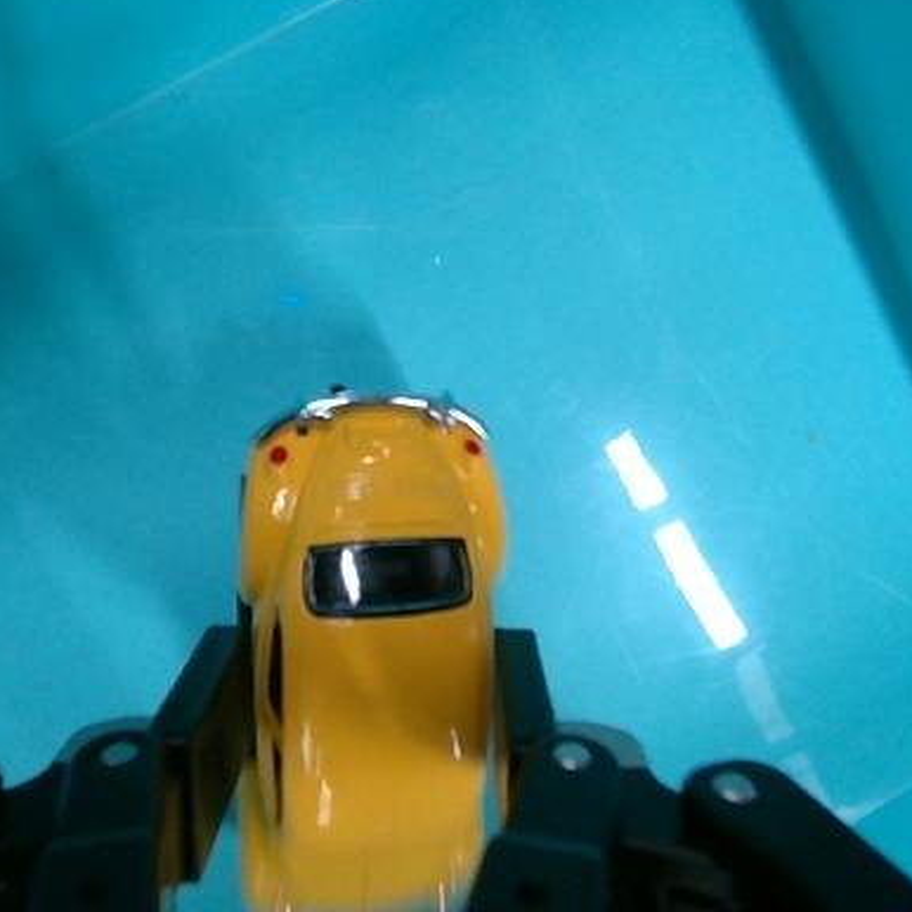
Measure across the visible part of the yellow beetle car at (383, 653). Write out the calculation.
True size ≈ 3.8 cm
Edge pixels: (253, 653), (492, 653)
Apparent size = 492 − 253 = 239 px
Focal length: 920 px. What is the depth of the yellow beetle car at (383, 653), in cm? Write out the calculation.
Depth = focal length × true size ÷ apparent size = 920 × 3.8 ÷ 239 = 14.6 cm
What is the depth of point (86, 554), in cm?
18.3
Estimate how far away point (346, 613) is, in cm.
14.2
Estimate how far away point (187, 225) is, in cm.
18.0
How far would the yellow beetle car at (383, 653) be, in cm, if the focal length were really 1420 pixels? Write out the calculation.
Depth = focal length × true size ÷ apparent size = 1420 × 3.8 ÷ 239 = 22.6 cm
